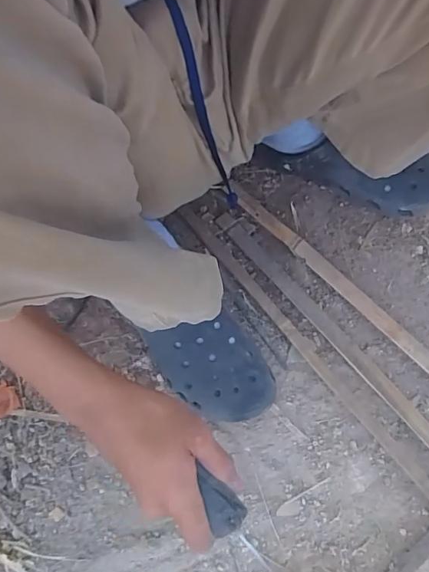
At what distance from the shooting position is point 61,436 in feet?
1.787

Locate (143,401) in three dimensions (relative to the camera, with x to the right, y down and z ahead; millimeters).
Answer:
(-54, 93, 354)

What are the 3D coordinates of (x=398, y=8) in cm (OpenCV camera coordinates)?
(11.5, -16.7, 29.1)

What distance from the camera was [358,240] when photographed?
0.593 meters

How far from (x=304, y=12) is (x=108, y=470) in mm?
492

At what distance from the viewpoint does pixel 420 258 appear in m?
0.575

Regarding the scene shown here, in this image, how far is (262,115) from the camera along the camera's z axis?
432mm

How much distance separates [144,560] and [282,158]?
512mm

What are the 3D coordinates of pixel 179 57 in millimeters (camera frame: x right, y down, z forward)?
(-23, -165, 371)

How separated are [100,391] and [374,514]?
356 mm

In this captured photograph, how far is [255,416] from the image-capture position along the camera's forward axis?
0.533 m

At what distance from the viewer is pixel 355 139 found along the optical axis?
49.6 cm

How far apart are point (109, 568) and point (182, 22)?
21.01 inches

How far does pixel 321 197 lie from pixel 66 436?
17.65 inches

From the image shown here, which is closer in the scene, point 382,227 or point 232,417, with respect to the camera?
point 232,417

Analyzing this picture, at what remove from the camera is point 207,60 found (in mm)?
392

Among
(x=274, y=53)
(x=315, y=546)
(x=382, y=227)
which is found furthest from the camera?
(x=382, y=227)

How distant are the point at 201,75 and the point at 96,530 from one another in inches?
19.02

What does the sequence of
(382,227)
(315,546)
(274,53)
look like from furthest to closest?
1. (382,227)
2. (315,546)
3. (274,53)

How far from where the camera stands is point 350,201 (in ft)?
2.000

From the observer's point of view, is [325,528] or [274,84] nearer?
[274,84]

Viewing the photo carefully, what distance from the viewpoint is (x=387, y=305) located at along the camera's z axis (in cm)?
56.3
